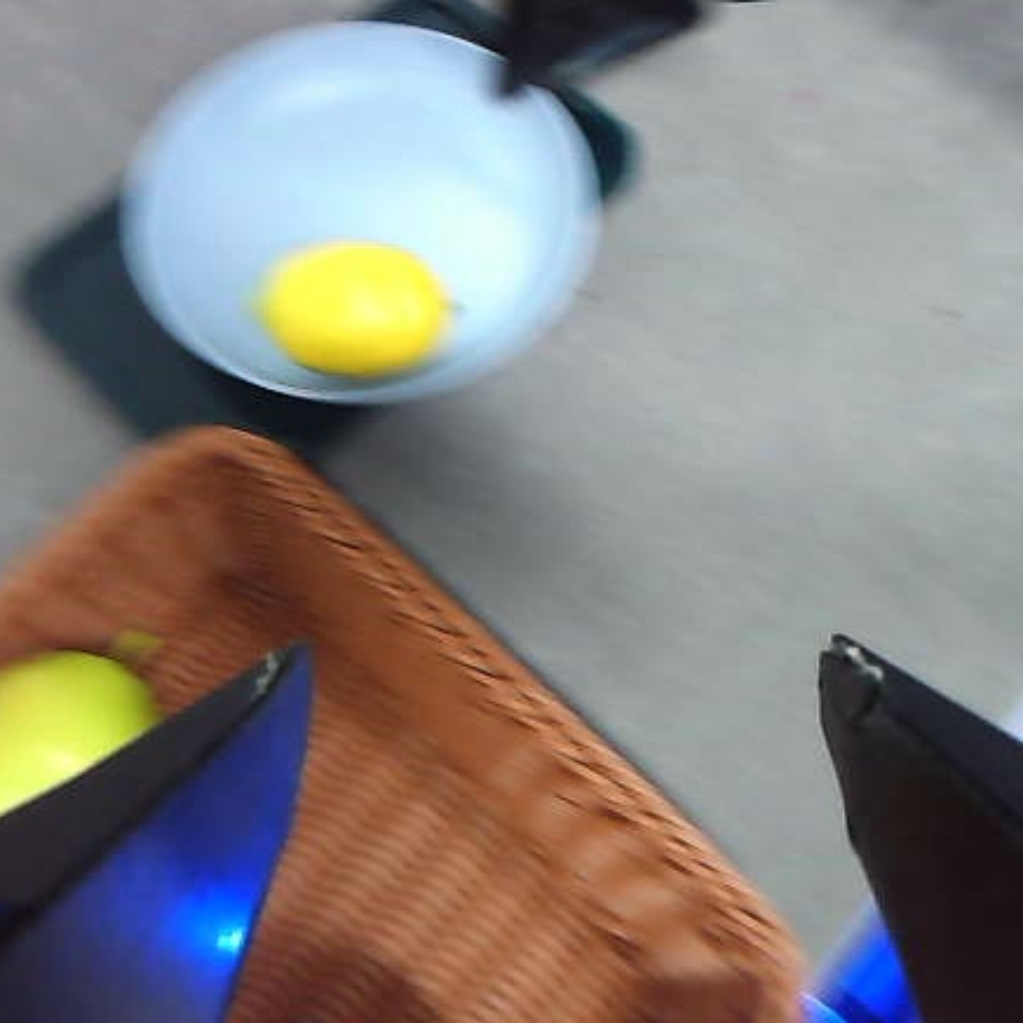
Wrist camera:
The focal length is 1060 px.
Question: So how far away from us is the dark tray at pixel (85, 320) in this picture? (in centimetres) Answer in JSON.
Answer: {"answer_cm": 49.3}

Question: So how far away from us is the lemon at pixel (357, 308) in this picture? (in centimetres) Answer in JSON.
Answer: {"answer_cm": 43.0}

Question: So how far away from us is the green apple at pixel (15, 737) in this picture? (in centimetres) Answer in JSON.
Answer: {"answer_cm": 33.9}

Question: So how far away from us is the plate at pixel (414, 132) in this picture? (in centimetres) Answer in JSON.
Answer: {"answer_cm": 53.5}

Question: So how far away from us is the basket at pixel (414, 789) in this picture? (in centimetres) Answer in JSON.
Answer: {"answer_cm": 40.6}

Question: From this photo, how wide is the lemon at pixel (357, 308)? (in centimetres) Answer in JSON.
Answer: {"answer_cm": 5.5}

